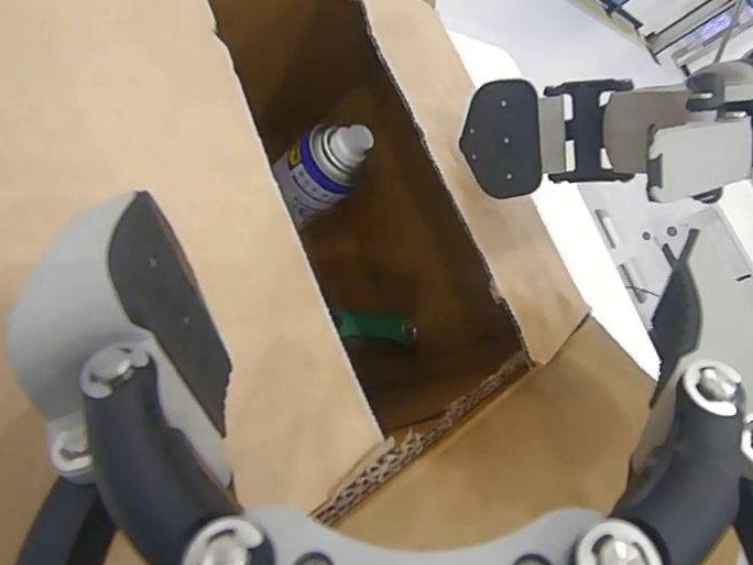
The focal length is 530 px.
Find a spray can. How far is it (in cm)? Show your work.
Position in the image: (325, 165)
Edges: (301, 136), (345, 195)
Size in the image = sqrt((345 - 301)^2 + (195 - 136)^2) = 74 px
True size ≈ 4.4 cm
Distance from the camera = focal length * true size / size in the image = 530 * 4.4 / 74 = 31.5 cm
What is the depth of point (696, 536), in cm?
6.3
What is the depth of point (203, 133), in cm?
18.8
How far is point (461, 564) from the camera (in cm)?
6.1
